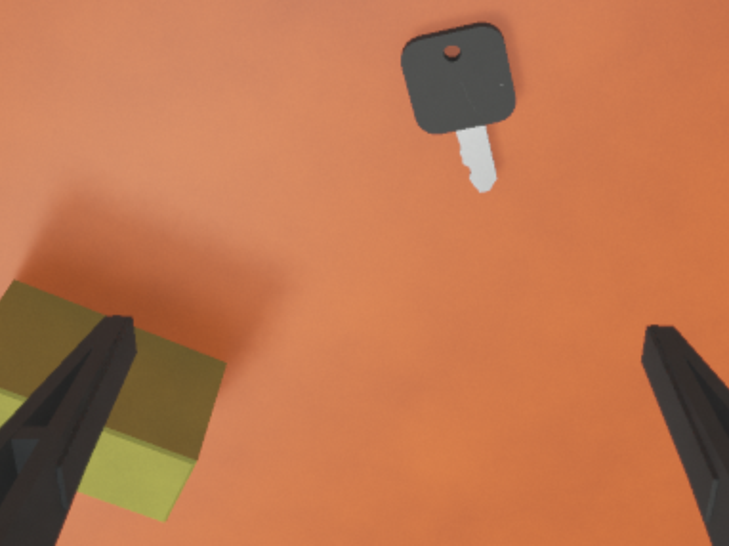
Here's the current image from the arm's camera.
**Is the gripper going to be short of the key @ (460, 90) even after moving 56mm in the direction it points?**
yes

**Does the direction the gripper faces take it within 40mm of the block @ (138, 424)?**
no

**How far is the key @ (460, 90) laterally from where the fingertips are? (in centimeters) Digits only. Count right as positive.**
+1.6

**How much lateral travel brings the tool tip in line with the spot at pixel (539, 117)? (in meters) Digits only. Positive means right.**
+0.035

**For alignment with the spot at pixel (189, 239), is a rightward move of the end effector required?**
no

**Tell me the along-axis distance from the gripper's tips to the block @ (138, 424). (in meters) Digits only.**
0.070

